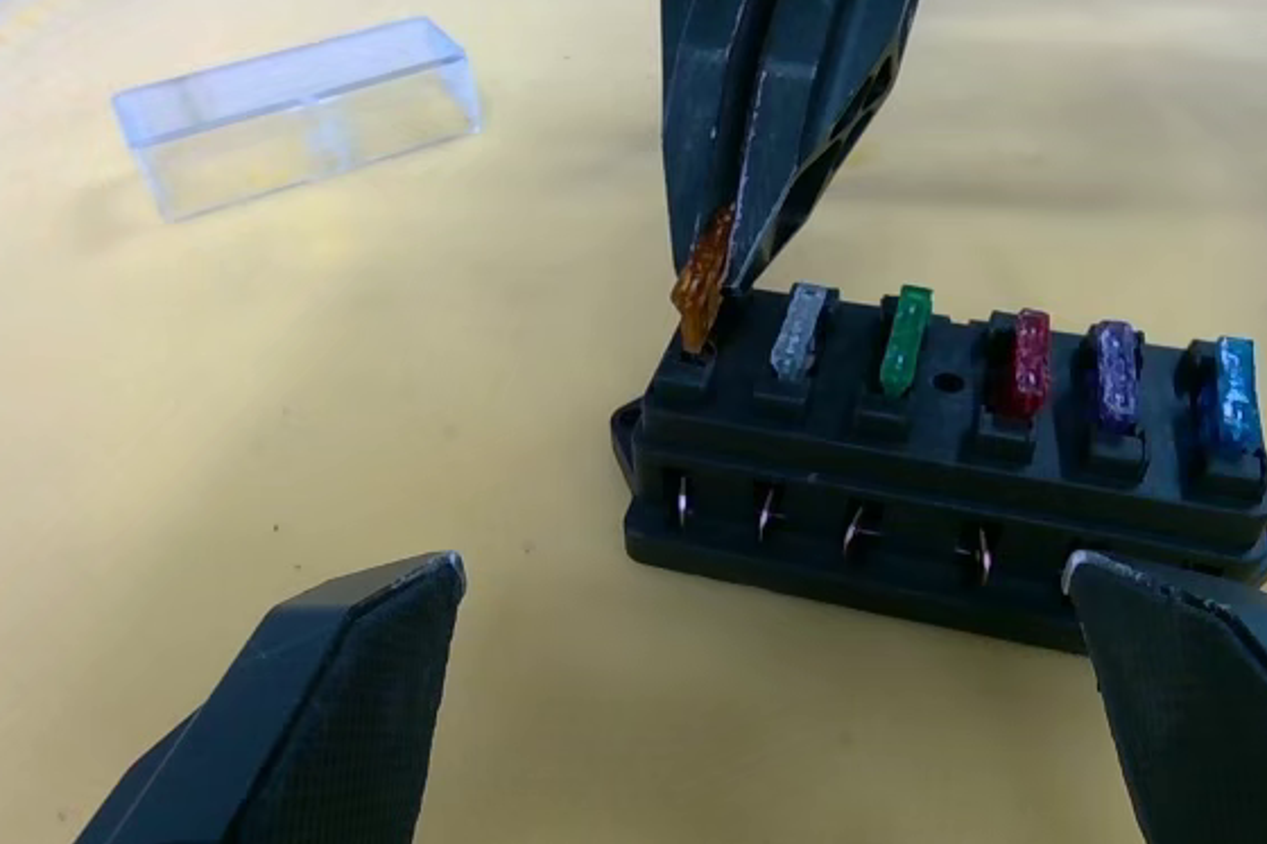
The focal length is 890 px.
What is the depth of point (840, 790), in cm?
12.3
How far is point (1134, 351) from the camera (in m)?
0.131
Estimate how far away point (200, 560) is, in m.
0.158
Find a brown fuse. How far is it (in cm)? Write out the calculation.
Pixel: (702, 286)
Edges: (688, 351), (707, 228)
Apparent size = √((707 - 688)² + (351 - 228)²) = 124 px
Actual size ≈ 1.8 cm
Distance from the camera = focal length · actual size / apparent size = 890 · 1.8 / 124 = 12.9 cm
